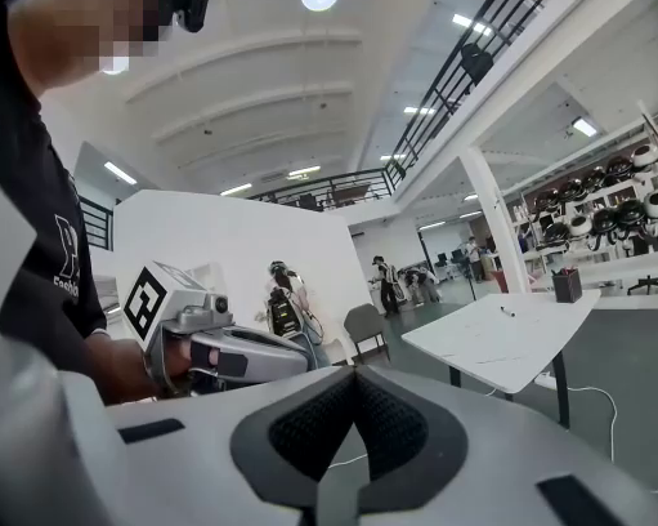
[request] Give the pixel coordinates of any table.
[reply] 517,330
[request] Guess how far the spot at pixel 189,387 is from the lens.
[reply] ~0.5 feet.
